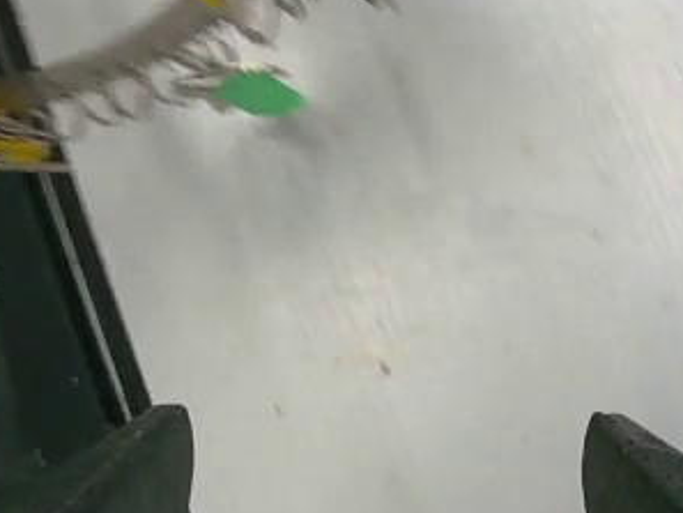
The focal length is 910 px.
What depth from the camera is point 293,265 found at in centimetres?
38.8

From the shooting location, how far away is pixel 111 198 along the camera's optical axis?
41.6cm

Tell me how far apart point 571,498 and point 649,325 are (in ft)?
0.24

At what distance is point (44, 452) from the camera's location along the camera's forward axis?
0.42 meters

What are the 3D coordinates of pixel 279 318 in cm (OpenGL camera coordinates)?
(-2.6, -2.7, -38.9)

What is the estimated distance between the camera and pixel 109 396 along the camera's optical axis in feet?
1.36

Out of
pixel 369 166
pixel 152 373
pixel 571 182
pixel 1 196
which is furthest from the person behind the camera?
pixel 1 196

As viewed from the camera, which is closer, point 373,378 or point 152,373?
point 373,378

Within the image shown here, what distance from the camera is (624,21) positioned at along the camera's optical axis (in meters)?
0.35

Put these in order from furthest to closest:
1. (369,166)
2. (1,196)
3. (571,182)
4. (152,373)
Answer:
(1,196) → (152,373) → (369,166) → (571,182)

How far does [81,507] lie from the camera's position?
101 millimetres

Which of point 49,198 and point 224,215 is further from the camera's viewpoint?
point 49,198

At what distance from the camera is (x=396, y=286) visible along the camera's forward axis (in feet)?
1.23

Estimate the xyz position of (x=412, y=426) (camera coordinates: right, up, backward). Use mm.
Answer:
(30, -70, -369)

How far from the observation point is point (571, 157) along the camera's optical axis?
0.35 meters

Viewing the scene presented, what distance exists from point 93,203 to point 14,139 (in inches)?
5.84

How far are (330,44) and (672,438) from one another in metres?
0.21

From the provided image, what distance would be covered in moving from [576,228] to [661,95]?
0.06 meters

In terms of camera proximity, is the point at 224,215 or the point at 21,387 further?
the point at 21,387

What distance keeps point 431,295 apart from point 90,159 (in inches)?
6.63

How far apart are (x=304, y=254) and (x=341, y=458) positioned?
88 mm

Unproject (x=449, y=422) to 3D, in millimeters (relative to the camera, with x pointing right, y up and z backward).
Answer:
(44, -68, -364)

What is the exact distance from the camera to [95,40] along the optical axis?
0.42 meters
